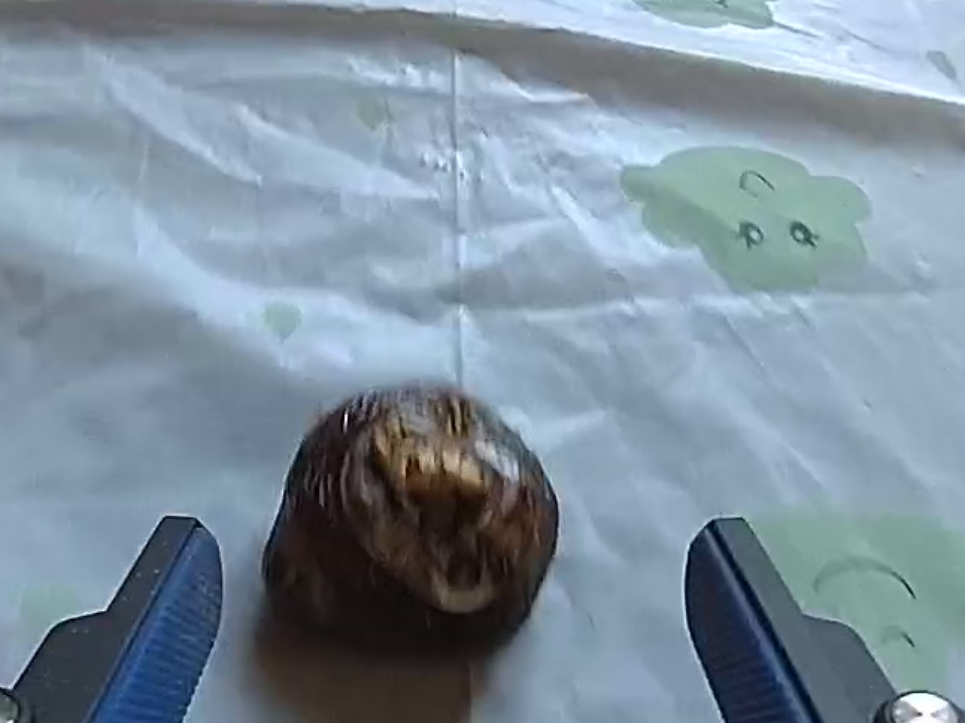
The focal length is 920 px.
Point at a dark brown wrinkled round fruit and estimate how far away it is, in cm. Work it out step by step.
Pixel: (416, 521)
Edge pixels: (287, 478), (550, 562)
Apparent span = √((550 − 287)² + (562 − 478)²) = 276 px
True span ≈ 4.4 cm
Distance = focal length × true span / apparent span = 920 × 4.4 / 276 = 14.7 cm
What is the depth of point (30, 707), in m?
0.075
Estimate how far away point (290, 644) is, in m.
0.144
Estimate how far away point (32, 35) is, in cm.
21.1
